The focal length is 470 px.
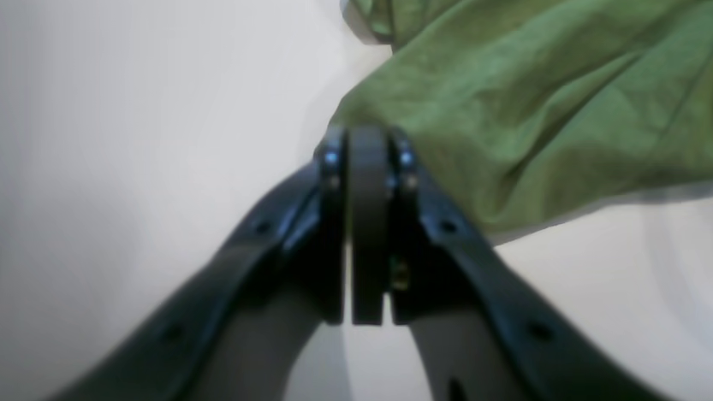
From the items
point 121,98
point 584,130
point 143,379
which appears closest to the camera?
point 143,379

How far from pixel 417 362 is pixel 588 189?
10.1 centimetres

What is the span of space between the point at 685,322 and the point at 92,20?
32.6 cm

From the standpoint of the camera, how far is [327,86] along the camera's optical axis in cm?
23.1

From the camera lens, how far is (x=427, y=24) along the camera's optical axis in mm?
222

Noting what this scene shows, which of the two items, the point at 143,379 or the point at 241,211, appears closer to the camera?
the point at 143,379

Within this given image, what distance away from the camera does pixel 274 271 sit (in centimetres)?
7.8

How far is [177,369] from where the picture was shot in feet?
0.19

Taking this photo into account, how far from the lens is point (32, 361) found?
8.50 inches

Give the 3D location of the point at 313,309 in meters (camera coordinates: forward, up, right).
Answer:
(0.100, -0.023, -0.009)

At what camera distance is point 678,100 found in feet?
0.61

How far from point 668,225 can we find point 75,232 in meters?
0.27

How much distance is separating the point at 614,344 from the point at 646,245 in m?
0.04

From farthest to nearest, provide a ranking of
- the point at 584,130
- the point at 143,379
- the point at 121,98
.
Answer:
1. the point at 121,98
2. the point at 584,130
3. the point at 143,379

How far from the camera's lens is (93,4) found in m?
0.26

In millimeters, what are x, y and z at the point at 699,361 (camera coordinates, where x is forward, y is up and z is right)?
(184, -64, 136)

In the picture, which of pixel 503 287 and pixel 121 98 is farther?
pixel 121 98

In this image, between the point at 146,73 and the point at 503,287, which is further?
the point at 146,73

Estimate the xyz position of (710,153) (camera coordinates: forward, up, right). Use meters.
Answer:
(0.183, 0.019, 0.142)

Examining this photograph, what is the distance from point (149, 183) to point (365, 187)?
16.6 cm

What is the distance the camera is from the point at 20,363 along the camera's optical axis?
0.709 ft

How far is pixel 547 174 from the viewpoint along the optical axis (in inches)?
7.51
